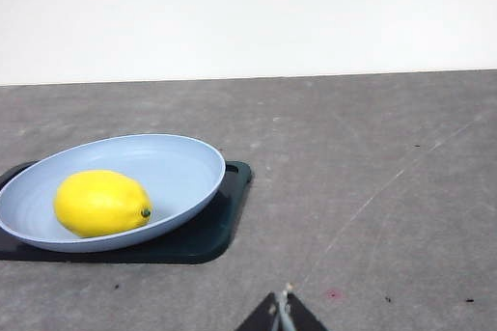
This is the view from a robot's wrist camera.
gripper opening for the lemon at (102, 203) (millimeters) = 69
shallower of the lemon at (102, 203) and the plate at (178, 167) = lemon
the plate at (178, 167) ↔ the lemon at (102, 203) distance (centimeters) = 13
